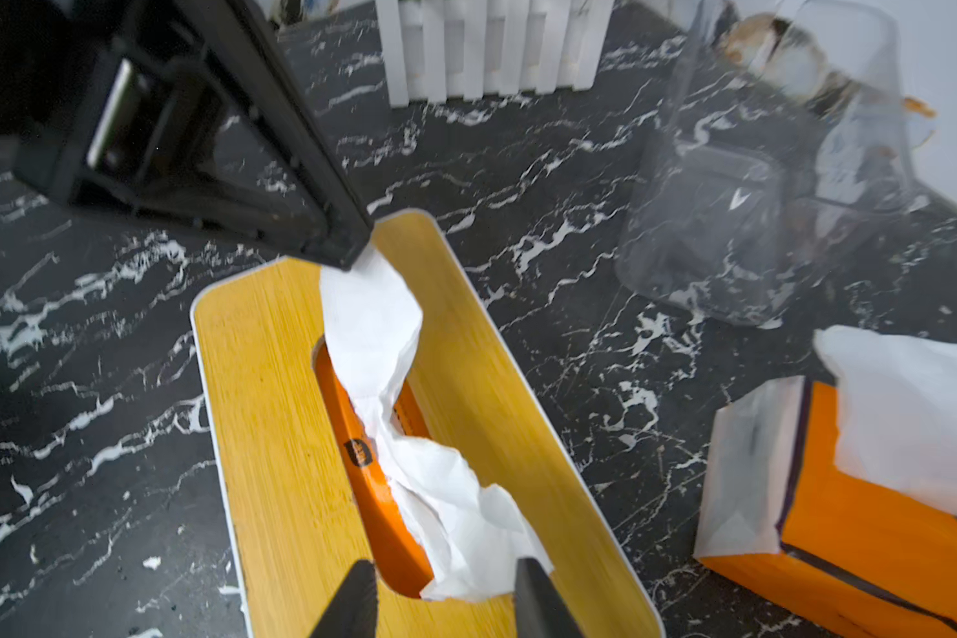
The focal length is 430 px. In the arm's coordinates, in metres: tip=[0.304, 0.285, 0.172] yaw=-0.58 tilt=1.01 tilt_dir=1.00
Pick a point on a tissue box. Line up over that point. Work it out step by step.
Tissue box: pixel (945, 594)
Where the gripper would land: (454, 599)
Offset right in the picture ≈ 0.183 m
Offset up in the picture ≈ 0.000 m
Picture right, in the arm's axes = (cos(yaw), sin(yaw)) = (cos(-0.58), sin(-0.58)) = (0.836, -0.548)
Picture up, in the arm's axes = (-sin(yaw), cos(yaw)) = (0.548, 0.836)
Move = offset right * picture right + offset up * picture up = 0.183 * (0.836, -0.548) + 0.000 * (0.548, 0.836) = (0.153, -0.100) m
Target = tip + move = (0.304, 0.285) + (0.153, -0.100) = (0.457, 0.185) m
Distance to move = sqrt(0.153^2 + (-0.100)^2) = 0.183 m
Lined up before moving (within 0.02 m)? 0.183 >= 0.02, so no
